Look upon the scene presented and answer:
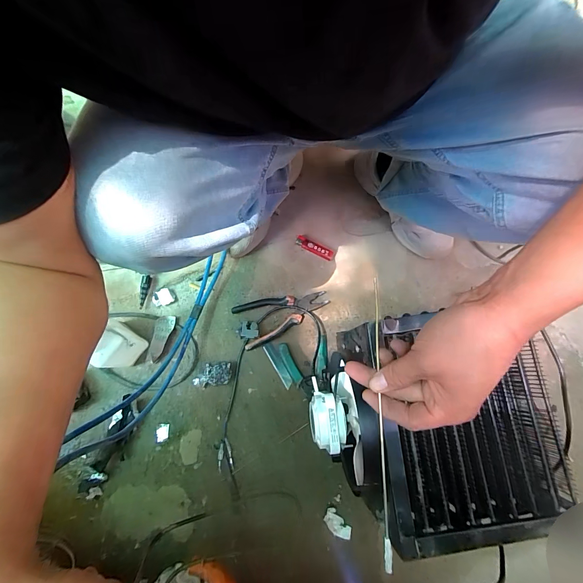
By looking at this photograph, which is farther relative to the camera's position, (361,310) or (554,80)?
(361,310)

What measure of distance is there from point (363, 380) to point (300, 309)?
0.343 m

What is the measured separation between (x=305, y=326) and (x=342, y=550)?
0.396 m

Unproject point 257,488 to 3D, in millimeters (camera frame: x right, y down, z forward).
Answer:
(-61, 354, 560)

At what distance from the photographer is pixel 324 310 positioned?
646mm

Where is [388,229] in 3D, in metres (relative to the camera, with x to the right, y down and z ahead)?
(0.213, -0.137, 0.682)

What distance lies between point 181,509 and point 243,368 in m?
0.261

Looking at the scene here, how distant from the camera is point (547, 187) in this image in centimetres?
29.0

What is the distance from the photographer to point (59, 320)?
251 mm

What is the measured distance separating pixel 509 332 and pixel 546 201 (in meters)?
0.174

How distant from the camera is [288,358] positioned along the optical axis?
0.614 metres

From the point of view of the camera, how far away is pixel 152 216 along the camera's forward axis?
248mm

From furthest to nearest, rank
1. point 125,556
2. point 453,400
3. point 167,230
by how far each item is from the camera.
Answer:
point 125,556 → point 167,230 → point 453,400

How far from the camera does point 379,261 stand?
67.4 cm

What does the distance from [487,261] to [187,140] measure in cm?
66.3

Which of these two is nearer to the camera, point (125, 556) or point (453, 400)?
point (453, 400)

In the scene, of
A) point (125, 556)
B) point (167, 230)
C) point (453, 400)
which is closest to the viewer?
point (453, 400)

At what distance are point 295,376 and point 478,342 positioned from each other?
427 mm

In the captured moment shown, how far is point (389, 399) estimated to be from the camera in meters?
0.283

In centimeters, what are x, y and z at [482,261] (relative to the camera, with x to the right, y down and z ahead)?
(41.7, -6.5, 68.0)

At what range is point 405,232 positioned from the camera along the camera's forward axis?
65.2 centimetres

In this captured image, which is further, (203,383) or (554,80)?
(203,383)

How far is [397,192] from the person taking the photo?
56.3 centimetres
